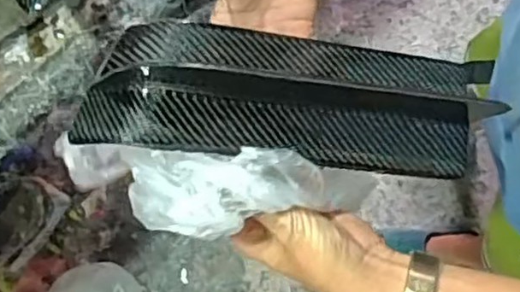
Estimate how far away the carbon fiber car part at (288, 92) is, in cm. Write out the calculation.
Edge pixels: (97, 69), (507, 111)
Real size ≈ 29.3 cm
Apparent size = √((507 − 97)² + (111 − 69)²) = 412 px
Focal length ≈ 650 px
Depth = focal length × real size / apparent size = 650 × 29.3 / 412 = 46.2 cm
